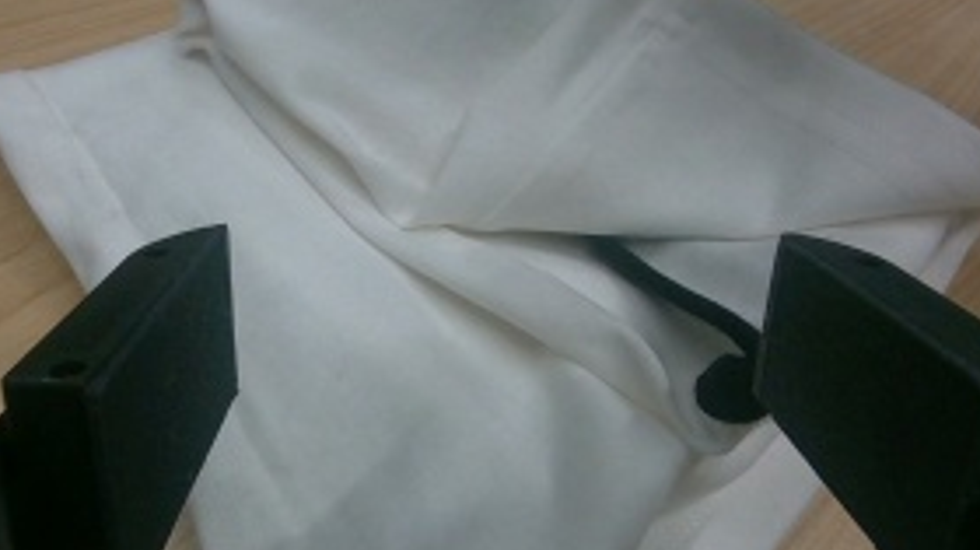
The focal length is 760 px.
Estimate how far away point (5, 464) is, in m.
0.063
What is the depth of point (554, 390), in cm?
12.3
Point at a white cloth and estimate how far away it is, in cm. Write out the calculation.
Position in the image: (442, 92)
Edges: (154, 35), (794, 519)
Apparent span = √((794 − 154)² + (519 − 35)²) = 802 px
Physical span ≈ 17.6 cm
Distance = focal length × physical span ÷ apparent span = 760 × 17.6 ÷ 802 = 16.7 cm
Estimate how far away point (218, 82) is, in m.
0.180
